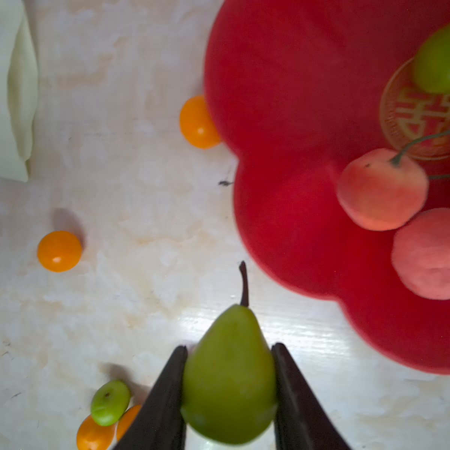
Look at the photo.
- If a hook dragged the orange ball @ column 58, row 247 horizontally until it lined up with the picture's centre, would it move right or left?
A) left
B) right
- B)
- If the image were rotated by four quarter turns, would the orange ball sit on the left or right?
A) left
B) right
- A)
